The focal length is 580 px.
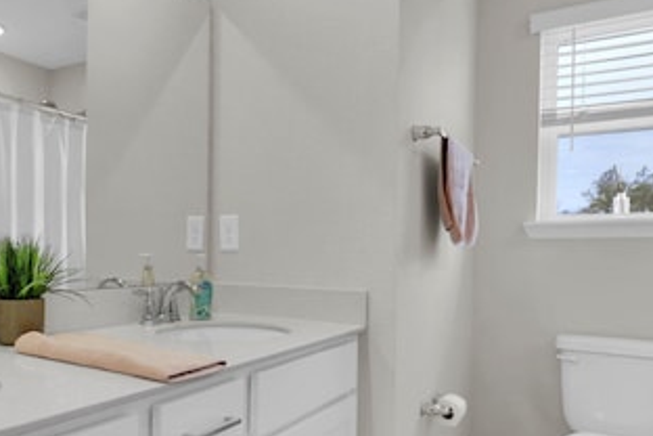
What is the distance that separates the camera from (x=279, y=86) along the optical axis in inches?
75.7

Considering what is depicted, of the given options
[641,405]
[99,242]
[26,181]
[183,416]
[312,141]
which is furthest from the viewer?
[641,405]

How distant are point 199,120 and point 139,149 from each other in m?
0.29

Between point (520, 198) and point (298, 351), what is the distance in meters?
1.76

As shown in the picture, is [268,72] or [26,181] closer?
[26,181]

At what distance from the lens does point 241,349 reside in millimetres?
1318

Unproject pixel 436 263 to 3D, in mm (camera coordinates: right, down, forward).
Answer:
(374, 172, 2181)

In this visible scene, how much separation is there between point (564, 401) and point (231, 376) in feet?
6.10

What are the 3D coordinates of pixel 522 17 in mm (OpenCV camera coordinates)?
(832, -877, 2868)

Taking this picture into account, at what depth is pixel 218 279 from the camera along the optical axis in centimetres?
197

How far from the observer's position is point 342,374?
5.31ft

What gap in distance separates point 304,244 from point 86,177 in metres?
0.70

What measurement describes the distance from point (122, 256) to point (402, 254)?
846 mm

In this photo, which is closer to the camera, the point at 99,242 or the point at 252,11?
the point at 99,242

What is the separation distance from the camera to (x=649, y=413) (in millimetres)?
2359

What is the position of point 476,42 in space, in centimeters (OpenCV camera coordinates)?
(65, -79, 291)

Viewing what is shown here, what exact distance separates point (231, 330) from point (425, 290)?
703 mm

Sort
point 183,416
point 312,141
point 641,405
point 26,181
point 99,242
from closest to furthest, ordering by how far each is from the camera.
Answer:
point 183,416
point 26,181
point 99,242
point 312,141
point 641,405

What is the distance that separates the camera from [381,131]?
1776 millimetres

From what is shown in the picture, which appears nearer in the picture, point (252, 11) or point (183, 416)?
point (183, 416)

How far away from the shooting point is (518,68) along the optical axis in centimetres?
286

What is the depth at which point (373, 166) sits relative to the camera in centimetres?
178

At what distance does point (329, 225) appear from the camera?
1821 mm
